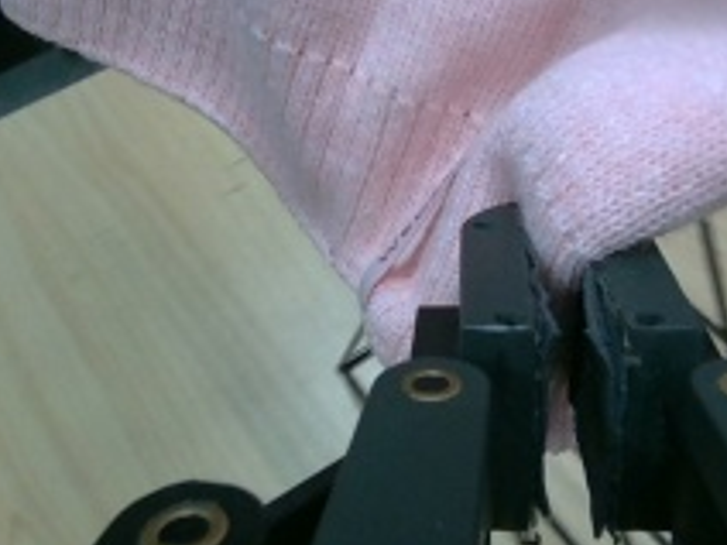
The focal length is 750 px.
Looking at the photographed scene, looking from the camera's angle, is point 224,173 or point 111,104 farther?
point 111,104

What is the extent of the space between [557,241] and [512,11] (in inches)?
1.78

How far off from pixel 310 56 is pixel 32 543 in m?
0.303

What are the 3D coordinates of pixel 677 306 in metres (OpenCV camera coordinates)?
(0.034, 0.004, 0.076)

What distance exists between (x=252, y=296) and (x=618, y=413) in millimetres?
352

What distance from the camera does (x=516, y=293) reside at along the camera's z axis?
0.272 feet

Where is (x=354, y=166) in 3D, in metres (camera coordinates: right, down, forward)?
(-0.001, -0.021, 0.145)

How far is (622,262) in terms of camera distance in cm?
8.8

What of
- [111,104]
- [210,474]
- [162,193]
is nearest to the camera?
[210,474]

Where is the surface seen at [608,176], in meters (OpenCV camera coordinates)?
(0.030, -0.012, 0.087)

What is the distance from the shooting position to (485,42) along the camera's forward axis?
0.397 feet

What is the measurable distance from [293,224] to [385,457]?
382mm

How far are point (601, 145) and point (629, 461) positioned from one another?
38 mm

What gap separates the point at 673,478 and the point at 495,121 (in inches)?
2.46

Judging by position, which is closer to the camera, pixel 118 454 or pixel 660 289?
pixel 660 289

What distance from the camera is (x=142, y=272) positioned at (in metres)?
0.440

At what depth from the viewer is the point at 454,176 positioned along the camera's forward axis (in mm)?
133

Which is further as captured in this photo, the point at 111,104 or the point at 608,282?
the point at 111,104

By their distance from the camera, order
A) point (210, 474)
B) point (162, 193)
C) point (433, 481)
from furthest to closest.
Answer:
1. point (162, 193)
2. point (210, 474)
3. point (433, 481)

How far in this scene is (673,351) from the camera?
0.237 ft

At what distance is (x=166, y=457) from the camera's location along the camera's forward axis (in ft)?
1.220

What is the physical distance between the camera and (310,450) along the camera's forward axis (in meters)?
0.358

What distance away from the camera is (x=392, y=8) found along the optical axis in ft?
0.419
